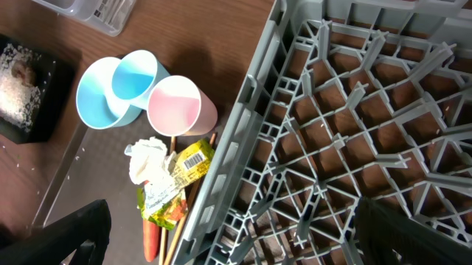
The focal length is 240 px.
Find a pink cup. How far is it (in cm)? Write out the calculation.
Location: (182, 114)
Edges: (148, 106), (214, 106)
Apparent size = 214 − 148 = 66 px
Real size ≈ 8.6 cm
Distance from the camera = focal length × real size / apparent size = 240 × 8.6 / 66 = 31.3 cm
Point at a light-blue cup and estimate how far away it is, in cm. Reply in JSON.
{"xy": [140, 72], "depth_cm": 35.7}
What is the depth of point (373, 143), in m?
0.291
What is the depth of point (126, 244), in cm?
38.9
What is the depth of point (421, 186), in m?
0.266
